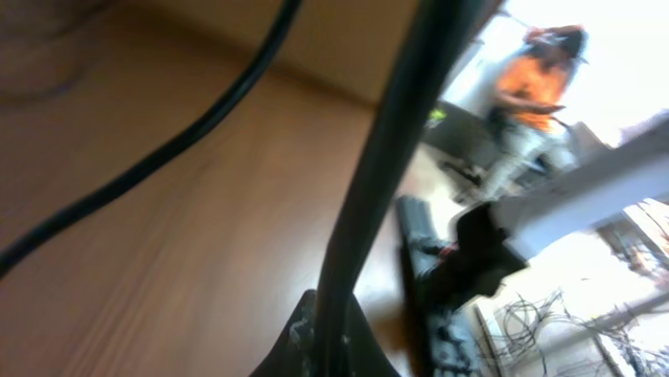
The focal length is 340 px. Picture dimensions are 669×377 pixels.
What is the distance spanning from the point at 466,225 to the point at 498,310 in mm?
1496

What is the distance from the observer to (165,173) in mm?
450

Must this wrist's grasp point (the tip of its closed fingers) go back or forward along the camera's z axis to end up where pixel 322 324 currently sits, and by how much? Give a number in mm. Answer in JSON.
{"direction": "back", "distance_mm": 25}

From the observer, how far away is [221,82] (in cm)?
65.6

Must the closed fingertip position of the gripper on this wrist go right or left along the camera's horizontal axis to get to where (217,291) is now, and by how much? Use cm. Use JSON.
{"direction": "left", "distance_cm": 12.8}

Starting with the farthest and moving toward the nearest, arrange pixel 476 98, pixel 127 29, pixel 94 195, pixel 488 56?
1. pixel 476 98
2. pixel 488 56
3. pixel 127 29
4. pixel 94 195

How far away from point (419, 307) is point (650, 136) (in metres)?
0.31

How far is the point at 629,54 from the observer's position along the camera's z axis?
84.29 inches

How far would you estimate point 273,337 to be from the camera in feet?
1.19

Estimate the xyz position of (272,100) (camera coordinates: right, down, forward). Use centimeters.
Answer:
(-12.8, -18.1, 69.0)

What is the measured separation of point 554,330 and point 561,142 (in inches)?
50.59

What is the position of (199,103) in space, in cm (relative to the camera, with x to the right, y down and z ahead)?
(-23.5, -14.8, 58.2)

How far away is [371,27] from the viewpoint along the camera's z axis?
759mm

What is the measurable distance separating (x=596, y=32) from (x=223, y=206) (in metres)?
2.62

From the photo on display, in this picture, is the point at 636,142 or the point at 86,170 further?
the point at 86,170

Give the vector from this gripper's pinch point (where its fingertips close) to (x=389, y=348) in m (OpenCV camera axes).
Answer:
(0.067, 0.161, 0.320)

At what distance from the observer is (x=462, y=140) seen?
2.69 metres

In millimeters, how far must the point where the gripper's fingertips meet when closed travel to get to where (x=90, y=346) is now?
304

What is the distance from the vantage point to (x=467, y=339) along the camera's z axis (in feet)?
1.43

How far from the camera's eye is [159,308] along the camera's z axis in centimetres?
33.3

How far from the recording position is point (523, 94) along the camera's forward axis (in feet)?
7.22

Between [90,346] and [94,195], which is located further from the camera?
[94,195]

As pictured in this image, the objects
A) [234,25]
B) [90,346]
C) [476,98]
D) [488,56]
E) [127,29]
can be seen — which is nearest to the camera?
[90,346]

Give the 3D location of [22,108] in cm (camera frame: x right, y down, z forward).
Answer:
(-39.6, -10.2, 42.4)

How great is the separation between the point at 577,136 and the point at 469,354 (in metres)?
2.51

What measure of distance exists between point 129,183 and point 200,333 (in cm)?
20.7

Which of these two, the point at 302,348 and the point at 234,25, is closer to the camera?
the point at 302,348
